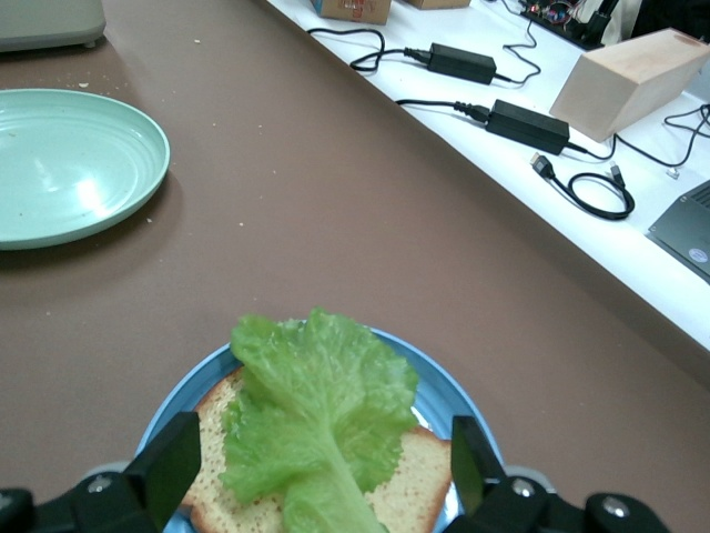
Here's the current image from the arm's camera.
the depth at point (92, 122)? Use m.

0.388 m.

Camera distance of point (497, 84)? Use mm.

705 mm.

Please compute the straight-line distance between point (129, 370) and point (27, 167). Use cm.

21.4 cm.

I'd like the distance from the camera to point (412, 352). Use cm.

28.0 cm.

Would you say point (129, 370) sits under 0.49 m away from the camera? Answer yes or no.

Yes.

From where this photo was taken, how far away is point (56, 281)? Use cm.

29.0 cm.

